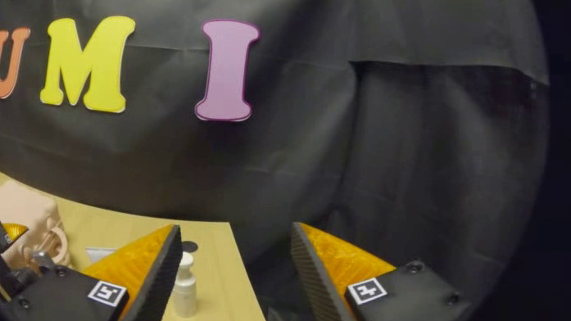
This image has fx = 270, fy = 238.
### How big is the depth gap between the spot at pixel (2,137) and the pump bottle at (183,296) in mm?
123

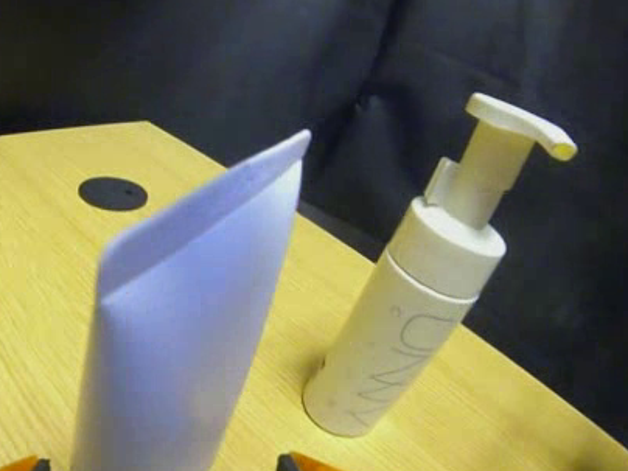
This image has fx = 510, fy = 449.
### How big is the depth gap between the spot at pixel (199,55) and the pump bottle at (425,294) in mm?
319

